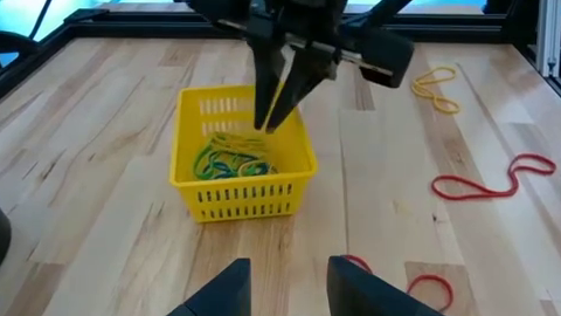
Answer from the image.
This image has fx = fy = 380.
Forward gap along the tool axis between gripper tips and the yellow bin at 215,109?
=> 0.31 m.
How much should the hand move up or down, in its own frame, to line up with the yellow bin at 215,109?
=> 0.02 m up.
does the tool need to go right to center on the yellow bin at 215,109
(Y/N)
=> N.
